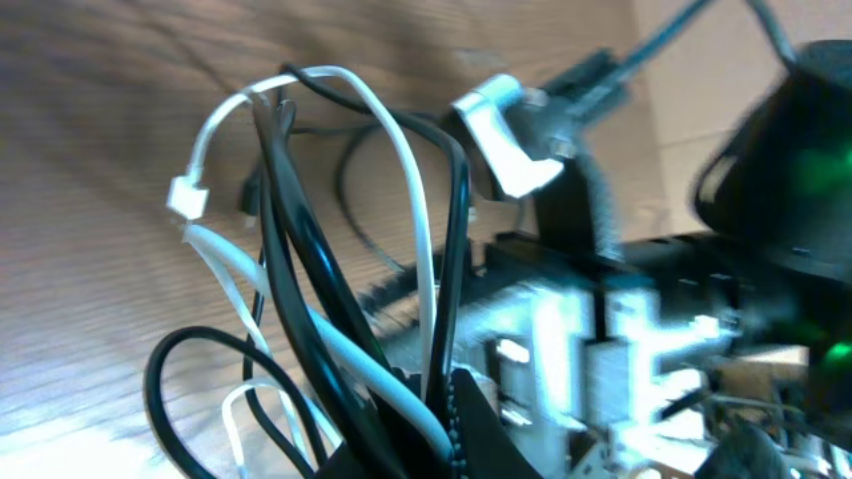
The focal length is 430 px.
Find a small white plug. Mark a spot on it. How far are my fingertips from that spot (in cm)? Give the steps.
Where the fingertips would meet: at (425, 393), depth ≈ 9.5 cm
Small white plug: at (188, 197), depth ≈ 24.0 cm
Forward = object depth - fingertip depth = 24.0 - 9.5 = 14.5 cm
Right of the fingertips ≈ -13.4 cm
Down from the fingertips ≈ -5.8 cm
Total distance = sqrt(forward^2 + right^2 + down^2) = sqrt(14.5^2 + (-13.4)^2 + (-5.8)^2) = 20.6 cm
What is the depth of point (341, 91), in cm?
32.0
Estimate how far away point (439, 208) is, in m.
0.379
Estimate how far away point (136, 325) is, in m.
0.219
